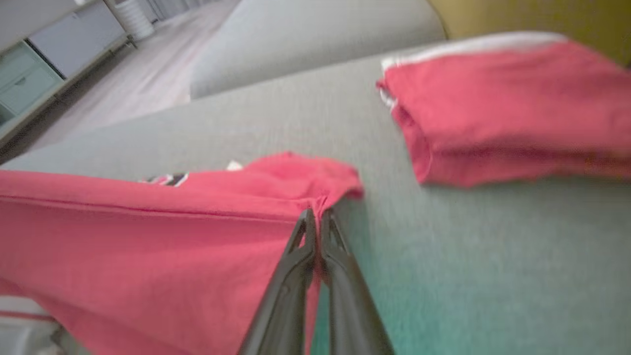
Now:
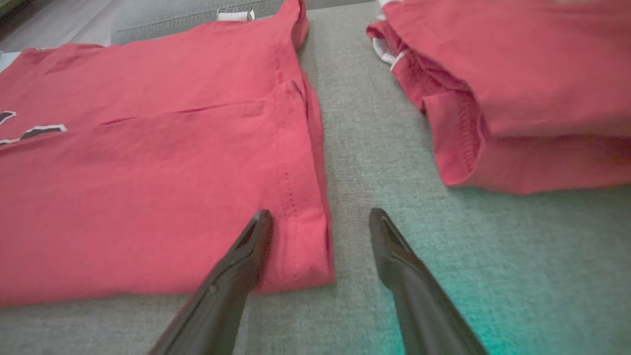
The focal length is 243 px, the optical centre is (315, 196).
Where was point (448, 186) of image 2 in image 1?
[419, 182]
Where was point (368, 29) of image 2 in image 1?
[377, 83]
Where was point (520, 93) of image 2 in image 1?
[447, 127]
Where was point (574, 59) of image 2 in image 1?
[483, 105]
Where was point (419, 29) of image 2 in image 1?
[405, 86]
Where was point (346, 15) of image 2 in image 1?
[365, 69]
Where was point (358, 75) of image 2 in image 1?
[369, 115]
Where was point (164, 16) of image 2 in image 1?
[230, 70]
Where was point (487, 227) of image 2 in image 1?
[442, 206]
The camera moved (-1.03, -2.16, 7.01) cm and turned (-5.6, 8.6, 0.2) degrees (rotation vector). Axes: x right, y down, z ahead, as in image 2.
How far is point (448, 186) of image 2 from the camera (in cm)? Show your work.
In image 1: (419, 182)
Lens distortion: small
With the camera's turn undone = (419, 182) rotated by (5.6, -8.6, -0.2) degrees = (379, 159)
Shift in x = 379 − 448 = -69 px
Pixels from centre = 379 − 315 = 64 px
Depth = (focal length × move right − pixels from centre × move ahead) ÷ shift = (243 × (-1.03) − 64 × 7.01) ÷ (-69) = (-250.29 − 448.64) ÷ (-69) = -698.93 ÷ (-69) = 10.1 cm
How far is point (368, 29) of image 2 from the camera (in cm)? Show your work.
In image 1: (377, 83)
Lens distortion: small
With the camera's turn undone = (377, 83) rotated by (5.6, -8.6, -0.2) degrees = (341, 56)
Shift in x = 341 − 368 = -27 px
Pixels from centre = 341 − 315 = 26 px
Depth = (focal length × move right − pixels from centre × move ahead) ÷ shift = (243 × (-1.03) − 26 × 7.01) ÷ (-27) = (-250.29 − 182.26) ÷ (-27) = -432.55 ÷ (-27) = 16.0 cm
